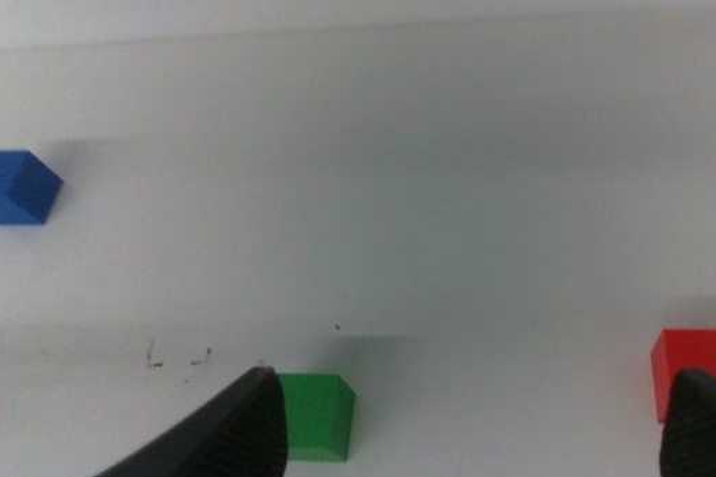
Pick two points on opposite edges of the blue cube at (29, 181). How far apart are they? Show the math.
Real size ≈ 6.2 cm
Endpoints: (29, 152), (29, 223)
Apparent size = 223 − 152 = 71 px
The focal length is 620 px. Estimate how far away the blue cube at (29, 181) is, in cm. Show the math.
Depth = focal length × real size / apparent size = 620 × 6.2 / 71 = 54.1 cm
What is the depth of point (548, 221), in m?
0.507
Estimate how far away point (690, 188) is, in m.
0.507
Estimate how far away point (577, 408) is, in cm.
43.5
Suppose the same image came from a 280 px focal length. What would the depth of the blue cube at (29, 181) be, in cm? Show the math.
Depth = focal length × real size / apparent size = 280 × 6.2 / 71 = 24.5 cm
